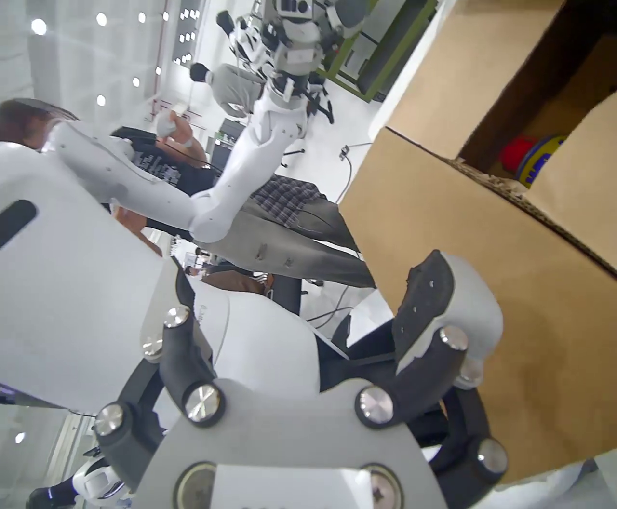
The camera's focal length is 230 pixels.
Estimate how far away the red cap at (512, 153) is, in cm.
22.4
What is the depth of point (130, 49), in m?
4.04
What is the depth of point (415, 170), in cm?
20.5
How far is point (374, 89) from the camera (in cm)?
146.0
